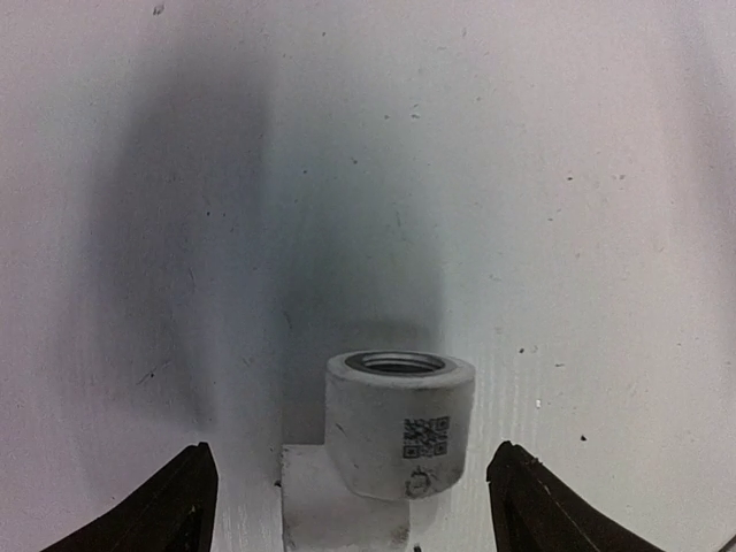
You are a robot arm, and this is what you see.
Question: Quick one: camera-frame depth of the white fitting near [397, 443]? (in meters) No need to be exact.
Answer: 0.08 meters.

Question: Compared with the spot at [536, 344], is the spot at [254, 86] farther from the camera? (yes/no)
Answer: No.

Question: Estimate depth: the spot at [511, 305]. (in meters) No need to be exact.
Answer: 0.13 meters.

